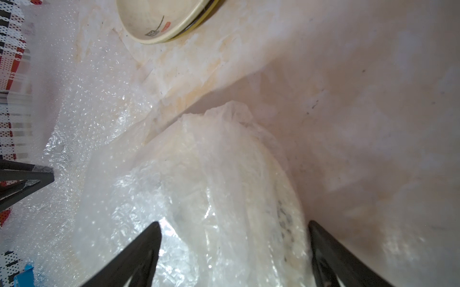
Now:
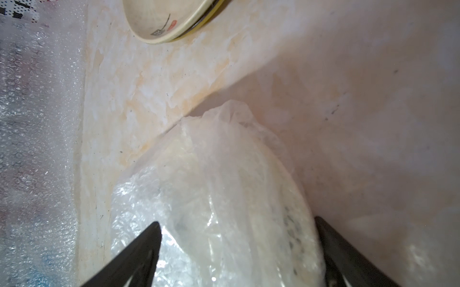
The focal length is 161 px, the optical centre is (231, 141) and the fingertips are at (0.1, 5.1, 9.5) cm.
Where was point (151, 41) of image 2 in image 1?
[145, 41]
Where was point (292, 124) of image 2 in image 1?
[278, 118]
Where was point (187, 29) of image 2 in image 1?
[180, 31]
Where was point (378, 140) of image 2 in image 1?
[351, 131]
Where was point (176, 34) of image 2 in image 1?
[170, 36]
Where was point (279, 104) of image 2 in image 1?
[266, 100]
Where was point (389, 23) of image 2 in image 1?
[358, 29]
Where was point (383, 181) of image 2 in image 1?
[355, 166]
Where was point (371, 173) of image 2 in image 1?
[346, 160]
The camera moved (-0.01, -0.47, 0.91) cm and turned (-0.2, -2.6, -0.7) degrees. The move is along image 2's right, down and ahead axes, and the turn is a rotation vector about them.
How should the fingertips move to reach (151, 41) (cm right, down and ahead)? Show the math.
In image 1: (145, 41)
Lens distortion: small
Without the rotation = (145, 41) rotated by (0.2, 2.6, 0.7) degrees = (155, 42)
Disparity in x = 155 − 151 = 4 px, too small to triangulate
Estimated depth ≈ 13.0 cm
Right of the camera ≈ -6.5 cm
Down from the camera ≈ -7.5 cm
From the fingertips = (right, down, depth) − fingertips = (-6.5, -7.5, 13.0) − (0.1, 5.1, 9.5) = (-6.6, -12.6, 3.5) cm
Between the fingers? no
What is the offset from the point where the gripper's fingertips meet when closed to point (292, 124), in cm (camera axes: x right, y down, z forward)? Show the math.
In image 1: (278, 118)
Lens distortion: small
Without the rotation = (278, 118) rotated by (0.2, 2.6, 0.7) degrees = (286, 118)
Disparity in x = 286 − 292 = -6 px, too small to triangulate
Estimated depth ≈ 10.2 cm
Right of the camera = (x − centre x) × depth / focal length = (292 − 231) × 10.2 / 161 = 3.9 cm
Down from the camera = (y − centre y) × depth / focal length = (124 − 141) × 10.2 / 161 = -1.1 cm
From the fingertips = (right, down, depth) − fingertips = (3.9, -1.1, 10.2) − (0.1, 5.1, 9.5) = (3.8, -6.2, 0.7) cm
Between the fingers? no
